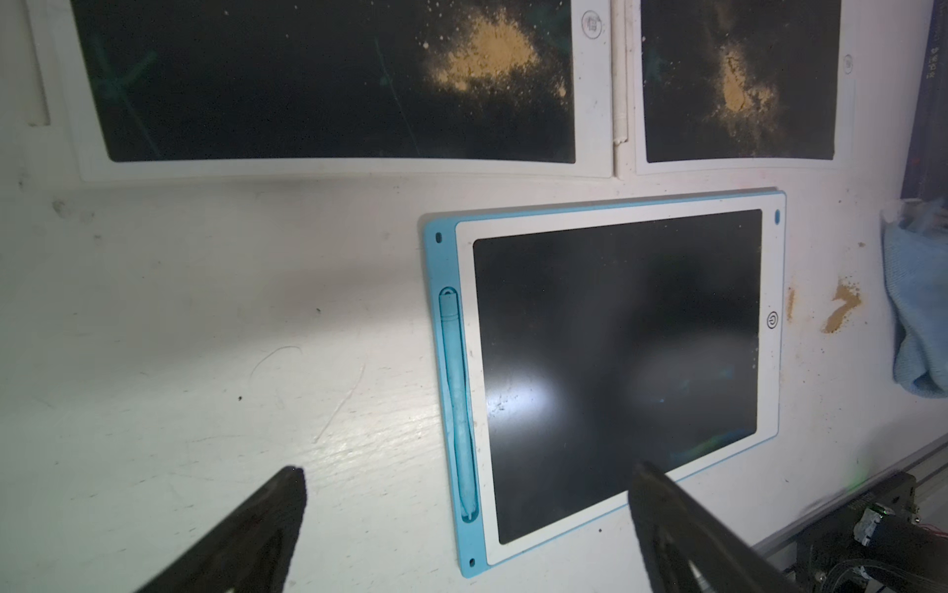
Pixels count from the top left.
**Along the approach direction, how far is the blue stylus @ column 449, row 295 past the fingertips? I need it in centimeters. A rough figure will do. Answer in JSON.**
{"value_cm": 9}

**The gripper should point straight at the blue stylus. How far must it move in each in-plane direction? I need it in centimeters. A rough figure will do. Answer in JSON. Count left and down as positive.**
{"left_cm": 1, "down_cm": -1}

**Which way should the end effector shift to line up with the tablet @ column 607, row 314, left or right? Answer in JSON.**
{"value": "right"}

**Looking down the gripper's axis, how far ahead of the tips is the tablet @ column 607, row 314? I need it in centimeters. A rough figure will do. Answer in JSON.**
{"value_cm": 12}

